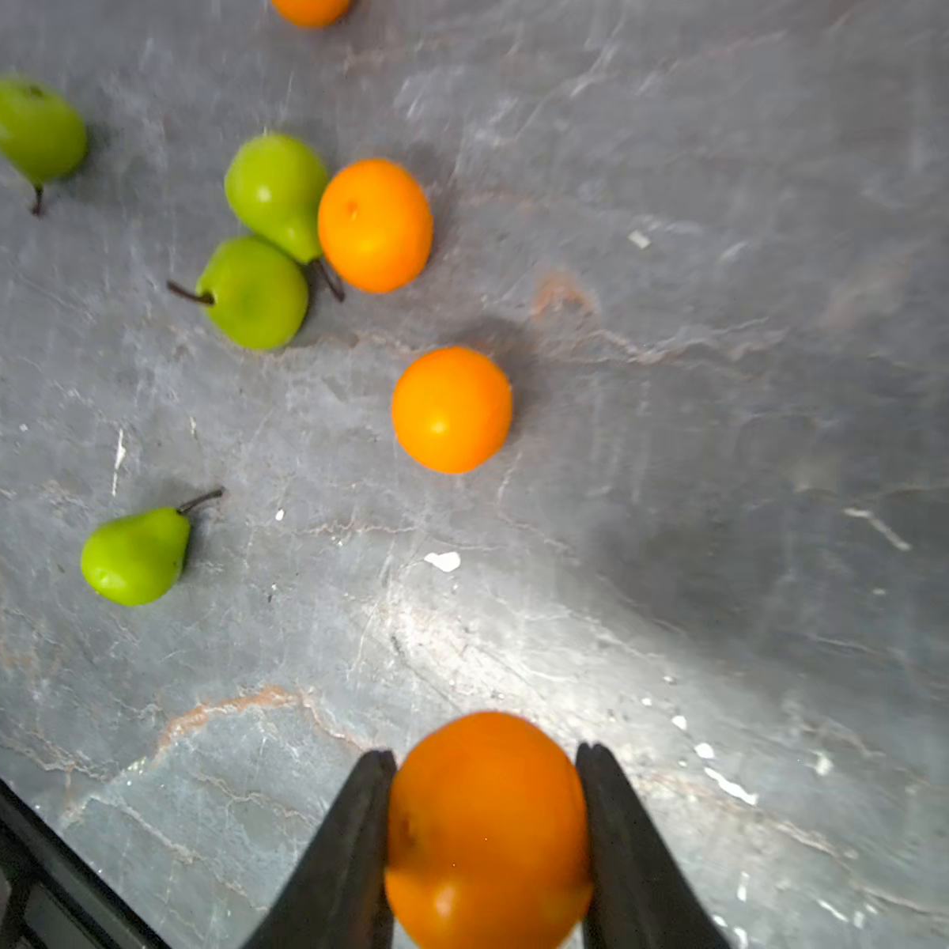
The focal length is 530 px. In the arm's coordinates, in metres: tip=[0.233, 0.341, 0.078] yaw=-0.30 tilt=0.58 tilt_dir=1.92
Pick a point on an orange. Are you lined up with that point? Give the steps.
Orange: pixel (486, 875)
Spot straight below the gripper: (477, 775)
Error right in the image ≈ 0.010 m
Error up in the image ≈ 0.001 m
Image right, in the arm's axes = (cos(yaw), sin(yaw)) = (cos(-0.30), sin(-0.30)) = (0.955, -0.296)
Image up, in the arm's axes = (-sin(yaw), cos(yaw)) = (0.296, 0.955)
Move = error right × image right + error up × image up = 0.010 × (0.955, -0.296) + 0.001 × (0.296, 0.955) = (0.010, -0.002) m
New position = tip + move = (0.233, 0.341) + (0.010, -0.002) = (0.243, 0.339) m
Distance to move = √(0.010² + (-0.002)²) = 0.010 m
Lined up (within 0.02 m)? 0.010 < 0.02, so yes
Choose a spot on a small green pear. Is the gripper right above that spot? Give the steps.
Small green pear: pixel (133, 551)
Spot straight below the gripper: (477, 775)
Error right in the image ≈ -0.141 m
Error up in the image ≈ 0.025 m
Image right, in the arm's axes = (cos(yaw), sin(yaw)) = (cos(-0.30), sin(-0.30)) = (0.955, -0.296)
Image up, in the arm's axes = (-sin(yaw), cos(yaw)) = (0.296, 0.955)
Move = error right × image right + error up × image up = -0.141 × (0.955, -0.296) + 0.025 × (0.296, 0.955) = (-0.127, 0.066) m
New position = tip + move = (0.233, 0.341) + (-0.127, 0.066) = (0.106, 0.407) m
Distance to move = √((-0.127)² + 0.066²) = 0.143 m
Lined up (within 0.02 m)? 0.143 ≥ 0.02, so no
